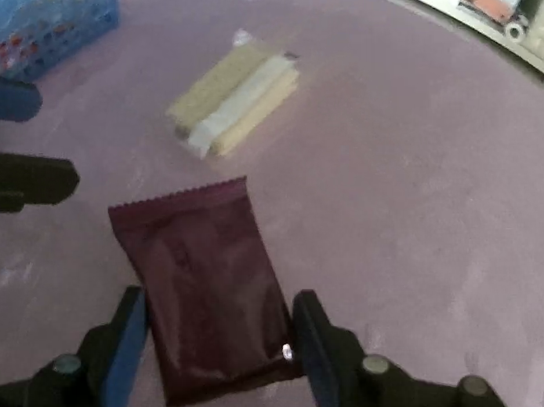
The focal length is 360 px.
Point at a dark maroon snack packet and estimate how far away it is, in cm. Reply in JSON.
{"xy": [210, 293], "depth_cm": 11.6}
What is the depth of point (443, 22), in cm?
107.1
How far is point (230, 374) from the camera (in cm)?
10.5
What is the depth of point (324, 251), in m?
0.167
